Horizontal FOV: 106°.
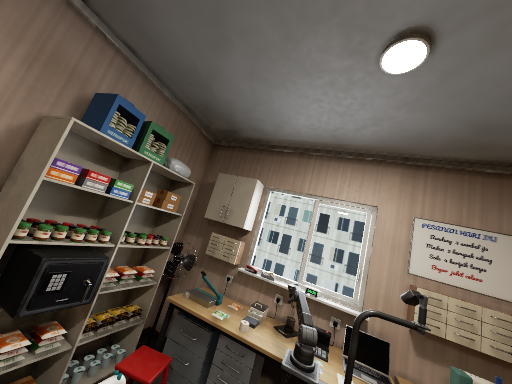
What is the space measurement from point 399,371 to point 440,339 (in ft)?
1.356

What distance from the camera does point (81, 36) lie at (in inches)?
53.01

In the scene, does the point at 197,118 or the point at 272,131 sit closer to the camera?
the point at 272,131

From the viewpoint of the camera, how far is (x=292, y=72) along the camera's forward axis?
1368mm

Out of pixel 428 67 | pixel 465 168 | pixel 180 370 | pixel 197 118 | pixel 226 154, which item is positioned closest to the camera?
pixel 428 67

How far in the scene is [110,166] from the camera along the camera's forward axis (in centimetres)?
164.5

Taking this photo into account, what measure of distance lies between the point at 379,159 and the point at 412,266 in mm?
1054

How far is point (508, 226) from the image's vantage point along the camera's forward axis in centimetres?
159.0

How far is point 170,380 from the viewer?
1581mm

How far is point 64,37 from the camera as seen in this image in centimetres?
127.2

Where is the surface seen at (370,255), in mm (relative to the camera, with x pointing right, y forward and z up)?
(1108, 1869, -614)

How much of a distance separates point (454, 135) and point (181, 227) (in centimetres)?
290.6

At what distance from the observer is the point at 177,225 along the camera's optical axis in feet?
6.725

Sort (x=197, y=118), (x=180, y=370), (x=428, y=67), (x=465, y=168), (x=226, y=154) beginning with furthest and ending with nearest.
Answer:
(x=226, y=154) → (x=197, y=118) → (x=465, y=168) → (x=180, y=370) → (x=428, y=67)

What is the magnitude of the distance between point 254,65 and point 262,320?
213.6 centimetres

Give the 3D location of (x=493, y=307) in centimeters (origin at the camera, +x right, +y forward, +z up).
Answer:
(182.7, 148.7, -88.9)

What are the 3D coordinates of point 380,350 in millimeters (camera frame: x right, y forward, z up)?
(990, 1536, -1260)

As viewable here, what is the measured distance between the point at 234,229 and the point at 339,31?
6.646ft

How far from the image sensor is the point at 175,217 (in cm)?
208.9

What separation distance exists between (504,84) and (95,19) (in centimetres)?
258.8

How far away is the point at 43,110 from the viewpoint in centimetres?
124.6

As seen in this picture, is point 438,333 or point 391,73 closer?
point 391,73

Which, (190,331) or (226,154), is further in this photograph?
(226,154)
